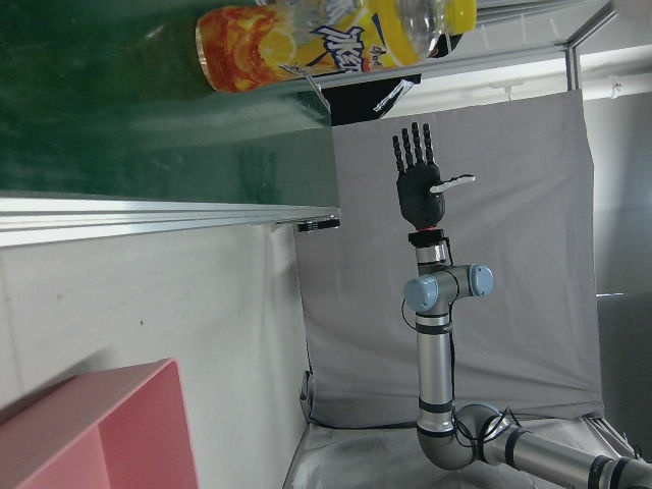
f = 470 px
Identify whichever of pixel (202,266) and pixel (488,419) lies farther from the camera.
=> pixel (488,419)
Pixel (204,17) vs pixel (238,393): is the first one nearer the camera?
=> yes
Depth-wise, which is further back, pixel (279,446) or pixel (26,254)?
=> pixel (279,446)
How much distance lies between pixel (488,419) and pixel (202,266), point to point (mm)?
=> 785 millimetres
How far is pixel (486,111) from me, looking through this camera (mm)?
=> 1438 millimetres
